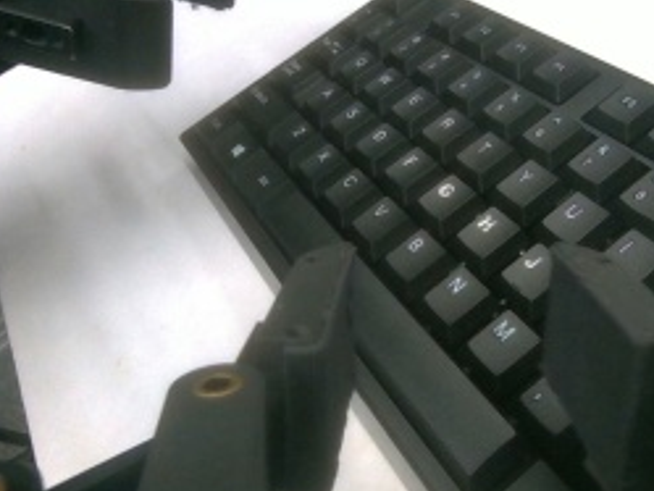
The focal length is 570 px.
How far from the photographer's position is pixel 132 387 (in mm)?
197

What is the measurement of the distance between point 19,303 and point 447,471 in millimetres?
192

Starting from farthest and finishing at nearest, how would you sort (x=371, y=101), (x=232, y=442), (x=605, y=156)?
1. (x=371, y=101)
2. (x=605, y=156)
3. (x=232, y=442)

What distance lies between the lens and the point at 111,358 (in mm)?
209

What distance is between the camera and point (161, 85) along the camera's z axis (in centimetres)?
15.6

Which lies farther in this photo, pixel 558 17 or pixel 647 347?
pixel 558 17

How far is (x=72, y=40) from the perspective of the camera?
144 millimetres

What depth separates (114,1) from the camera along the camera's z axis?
0.435 ft

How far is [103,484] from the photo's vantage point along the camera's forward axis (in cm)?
6.5

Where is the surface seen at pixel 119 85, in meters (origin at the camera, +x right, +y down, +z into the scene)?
(-0.051, -0.040, 0.151)

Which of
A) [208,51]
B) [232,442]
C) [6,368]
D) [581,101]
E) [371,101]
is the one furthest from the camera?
[6,368]

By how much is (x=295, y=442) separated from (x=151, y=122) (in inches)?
9.80

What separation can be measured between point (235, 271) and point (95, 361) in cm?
5.7

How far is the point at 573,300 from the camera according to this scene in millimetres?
82

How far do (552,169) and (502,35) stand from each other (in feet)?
0.222

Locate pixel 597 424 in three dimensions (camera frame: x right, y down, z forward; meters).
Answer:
(0.037, 0.025, 0.074)

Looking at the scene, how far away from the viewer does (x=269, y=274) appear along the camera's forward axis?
0.205 metres

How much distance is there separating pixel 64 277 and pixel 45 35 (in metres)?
0.125

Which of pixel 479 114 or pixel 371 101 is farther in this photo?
pixel 371 101

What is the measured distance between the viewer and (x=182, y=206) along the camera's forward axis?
0.245m

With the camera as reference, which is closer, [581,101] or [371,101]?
[581,101]

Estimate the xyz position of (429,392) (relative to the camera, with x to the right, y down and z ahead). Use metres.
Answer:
(0.025, 0.036, 0.136)

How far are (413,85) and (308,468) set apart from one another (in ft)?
0.533
